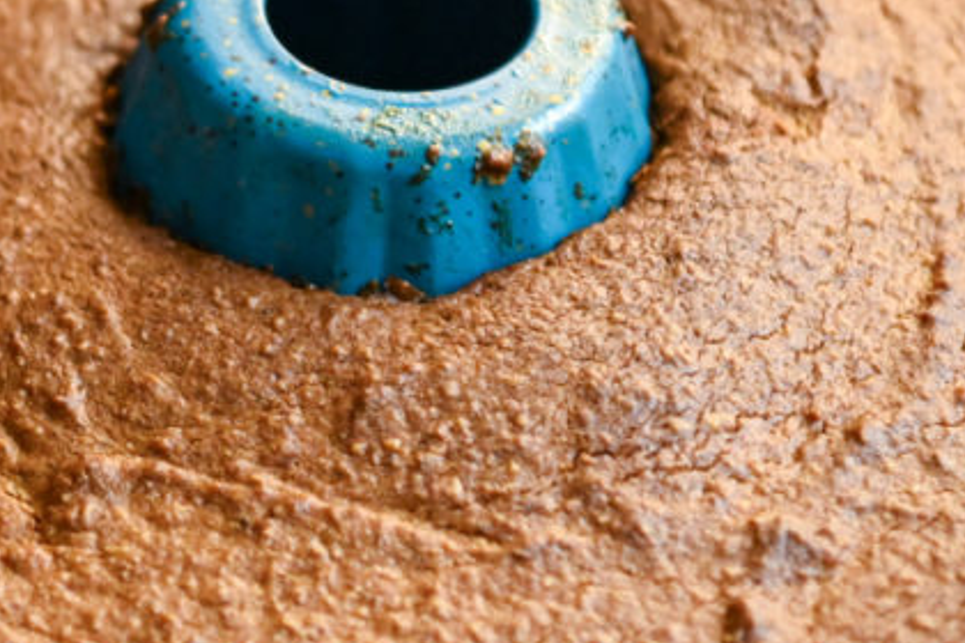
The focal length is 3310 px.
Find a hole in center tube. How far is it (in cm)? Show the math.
Position in the image: (403, 10)
Endpoints: (265, 5), (534, 12)
Apparent size = √((534 - 265)² + (12 - 5)²) = 269 px
Real size ≈ 2.9 cm
Depth = focal length · real size / apparent size = 3310 · 2.9 / 269 = 35.7 cm
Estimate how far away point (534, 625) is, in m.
0.309
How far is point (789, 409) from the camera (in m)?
0.319
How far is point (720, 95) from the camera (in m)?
0.337
